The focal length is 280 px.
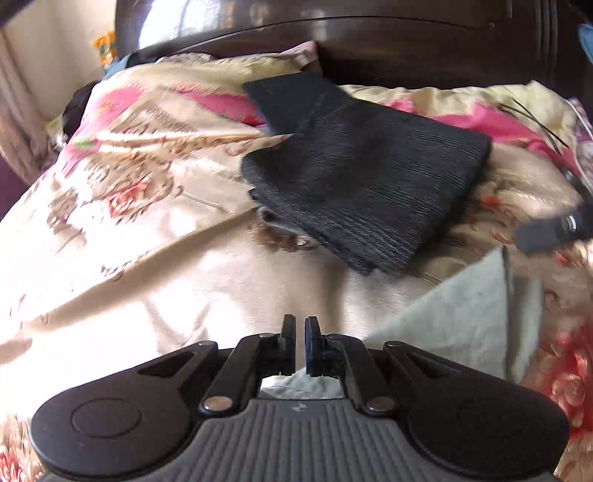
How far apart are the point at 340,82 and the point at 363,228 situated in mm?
561

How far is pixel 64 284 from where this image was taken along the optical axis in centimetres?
27.6

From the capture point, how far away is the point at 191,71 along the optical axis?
1.627 ft

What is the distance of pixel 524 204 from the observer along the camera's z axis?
8.64 inches

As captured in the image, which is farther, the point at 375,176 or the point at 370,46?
the point at 370,46

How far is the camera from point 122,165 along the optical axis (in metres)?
0.423

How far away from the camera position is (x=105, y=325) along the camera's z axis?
0.739ft

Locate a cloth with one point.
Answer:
(463,318)

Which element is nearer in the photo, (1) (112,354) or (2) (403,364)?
(2) (403,364)

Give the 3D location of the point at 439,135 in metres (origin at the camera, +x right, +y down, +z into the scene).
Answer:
(0.154, -0.135, 0.255)

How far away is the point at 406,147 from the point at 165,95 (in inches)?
19.12

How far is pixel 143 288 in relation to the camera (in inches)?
9.75

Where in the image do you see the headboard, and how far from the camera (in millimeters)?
(407, 40), 418 millimeters

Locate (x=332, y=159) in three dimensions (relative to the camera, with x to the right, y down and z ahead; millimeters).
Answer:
(31, -91, 247)

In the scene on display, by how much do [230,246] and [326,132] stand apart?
16.3cm

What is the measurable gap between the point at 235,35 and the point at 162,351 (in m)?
0.794

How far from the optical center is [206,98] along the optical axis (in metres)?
0.424

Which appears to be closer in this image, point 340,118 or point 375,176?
point 375,176

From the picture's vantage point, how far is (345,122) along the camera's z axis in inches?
11.48
